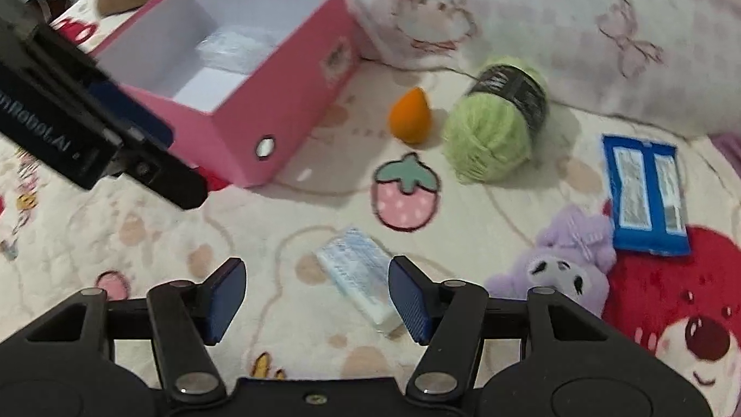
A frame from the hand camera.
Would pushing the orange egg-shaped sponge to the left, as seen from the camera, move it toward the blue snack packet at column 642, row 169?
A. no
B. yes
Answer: A
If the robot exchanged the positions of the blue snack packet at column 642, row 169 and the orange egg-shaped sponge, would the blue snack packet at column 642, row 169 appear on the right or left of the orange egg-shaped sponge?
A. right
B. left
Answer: B
